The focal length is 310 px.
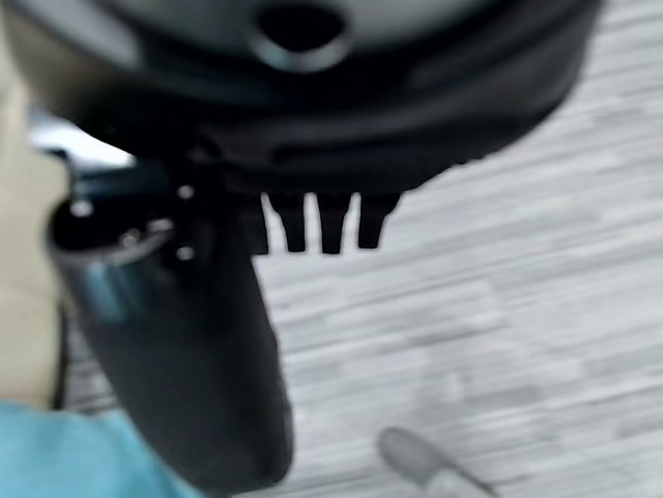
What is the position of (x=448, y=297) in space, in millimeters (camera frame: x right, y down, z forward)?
(238, 77, 634)

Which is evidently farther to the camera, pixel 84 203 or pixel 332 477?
pixel 332 477

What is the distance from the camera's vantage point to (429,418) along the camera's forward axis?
1.869 ft

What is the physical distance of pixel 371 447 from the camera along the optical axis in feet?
1.86

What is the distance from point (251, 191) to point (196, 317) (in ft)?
0.10

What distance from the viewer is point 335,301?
666mm

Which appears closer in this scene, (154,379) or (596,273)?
(154,379)

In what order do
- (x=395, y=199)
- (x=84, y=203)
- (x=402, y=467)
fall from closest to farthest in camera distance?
1. (x=84, y=203)
2. (x=395, y=199)
3. (x=402, y=467)

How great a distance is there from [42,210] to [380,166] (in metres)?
0.76

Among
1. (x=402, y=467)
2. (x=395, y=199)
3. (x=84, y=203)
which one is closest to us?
(x=84, y=203)

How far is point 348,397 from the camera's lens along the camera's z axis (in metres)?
0.60

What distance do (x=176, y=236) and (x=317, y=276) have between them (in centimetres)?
63.3

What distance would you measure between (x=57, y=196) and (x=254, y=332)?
77.4cm

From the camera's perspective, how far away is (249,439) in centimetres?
8.4

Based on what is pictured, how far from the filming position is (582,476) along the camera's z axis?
1.671ft

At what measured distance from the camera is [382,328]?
63.2 cm

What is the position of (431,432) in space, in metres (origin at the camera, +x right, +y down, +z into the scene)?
(0.181, 0.310, 0.563)

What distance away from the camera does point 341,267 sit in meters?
0.69

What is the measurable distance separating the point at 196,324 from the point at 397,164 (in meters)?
0.05

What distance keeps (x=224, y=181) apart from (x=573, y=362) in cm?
71.2

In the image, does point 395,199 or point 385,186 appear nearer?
point 385,186

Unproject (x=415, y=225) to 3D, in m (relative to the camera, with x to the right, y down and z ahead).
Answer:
(0.190, -0.075, 0.694)

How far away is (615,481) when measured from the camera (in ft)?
1.64
